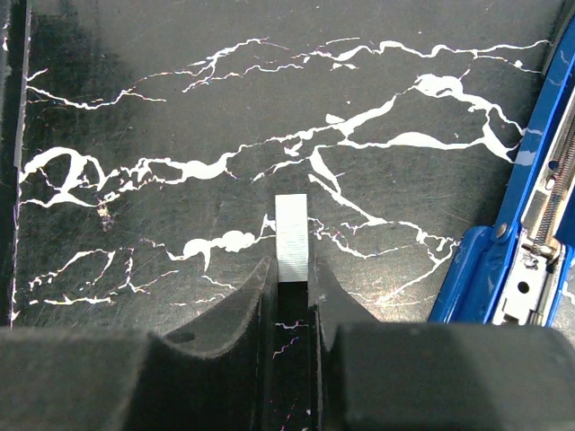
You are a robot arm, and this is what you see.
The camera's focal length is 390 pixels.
The stapler at (564, 180) sits 13.0 cm from the camera.
By my estimate, the surface at (478, 189) is 15.6 cm from the camera.
The surface at (180, 167) lies at roughly 16.8 cm from the camera.
